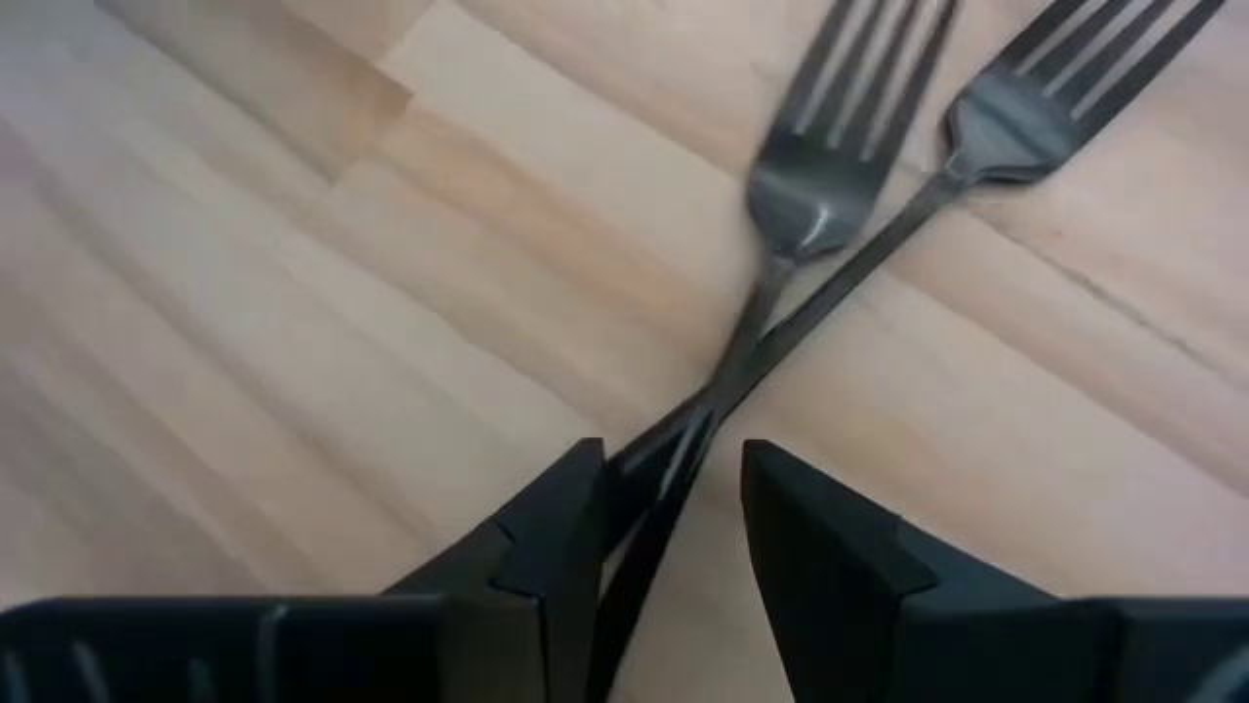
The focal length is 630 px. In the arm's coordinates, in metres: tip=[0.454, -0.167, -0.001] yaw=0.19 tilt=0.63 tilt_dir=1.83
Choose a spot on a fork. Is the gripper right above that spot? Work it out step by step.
Fork: at (844, 120)
Spot straight below the gripper: (681, 464)
Error right in the image ~ 0.033 m
Error up in the image ~ 0.067 m
Image right, in the arm's axes = (cos(yaw), sin(yaw)) = (cos(0.19), sin(0.19)) = (0.982, 0.189)
Image up, in the arm's axes = (-sin(yaw), cos(yaw)) = (-0.189, 0.982)
Move = error right * image right + error up * image up = 0.033 * (0.982, 0.189) + 0.067 * (-0.189, 0.982) = (0.020, 0.072) m
Goal = tip + move = (0.454, -0.167) + (0.020, 0.072) = (0.474, -0.095) m
Distance to move = sqrt(0.020**2 + 0.072**2) = 0.075 m
Lined up (within 0.02 m)? 0.075 >= 0.02, so no
